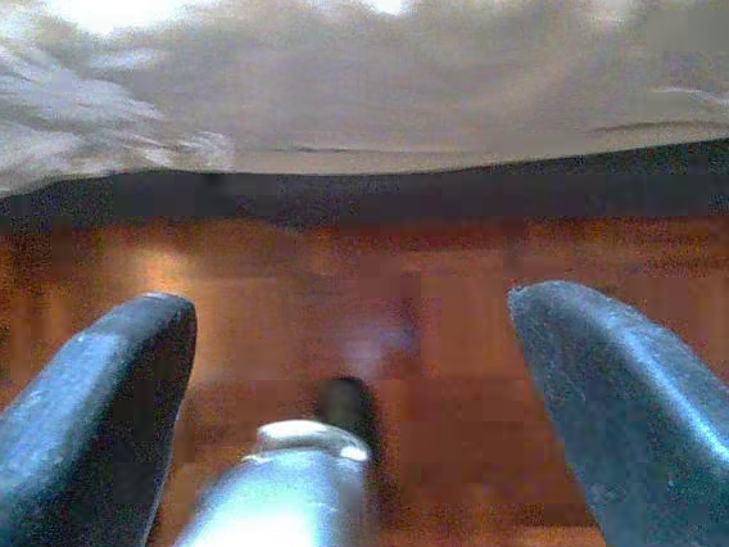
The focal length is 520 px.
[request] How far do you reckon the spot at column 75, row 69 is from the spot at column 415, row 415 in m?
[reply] 0.541
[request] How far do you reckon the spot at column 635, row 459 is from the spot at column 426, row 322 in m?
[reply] 0.603
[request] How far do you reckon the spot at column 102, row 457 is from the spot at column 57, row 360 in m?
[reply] 0.015
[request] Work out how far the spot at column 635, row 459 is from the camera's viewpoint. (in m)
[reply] 0.066
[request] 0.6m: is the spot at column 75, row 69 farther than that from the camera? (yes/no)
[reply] No.
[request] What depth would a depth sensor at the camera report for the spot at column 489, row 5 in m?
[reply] 0.222
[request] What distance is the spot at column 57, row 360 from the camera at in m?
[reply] 0.067
